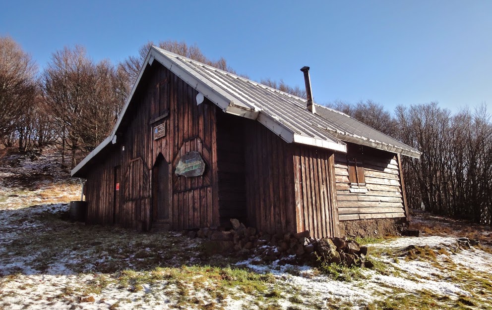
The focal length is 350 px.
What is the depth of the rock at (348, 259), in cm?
687.1
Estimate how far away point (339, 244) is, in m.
7.21
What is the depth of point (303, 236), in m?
7.57
